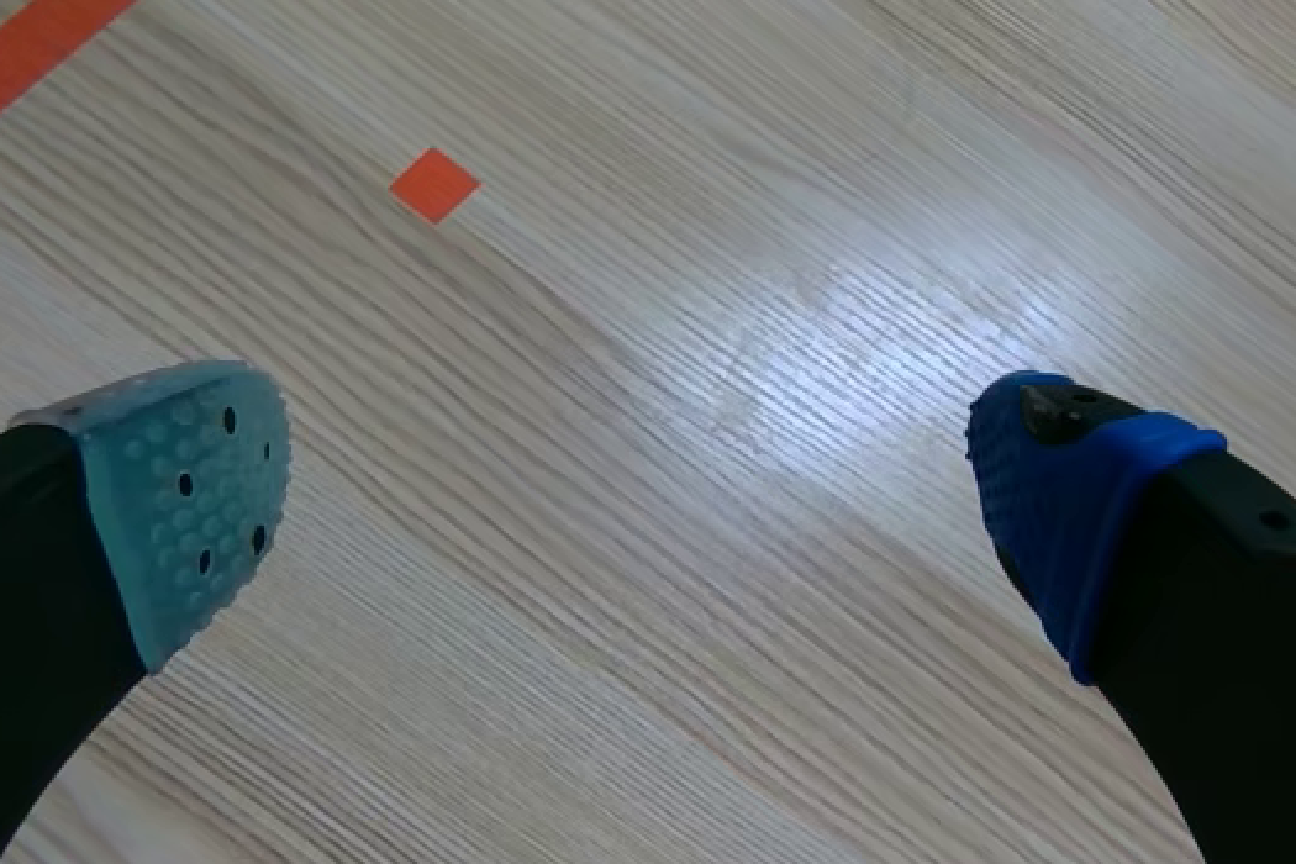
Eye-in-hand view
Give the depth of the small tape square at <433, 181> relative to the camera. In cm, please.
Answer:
Close to 30.2cm.
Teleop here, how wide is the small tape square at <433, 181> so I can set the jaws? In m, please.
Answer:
0.020m or so.
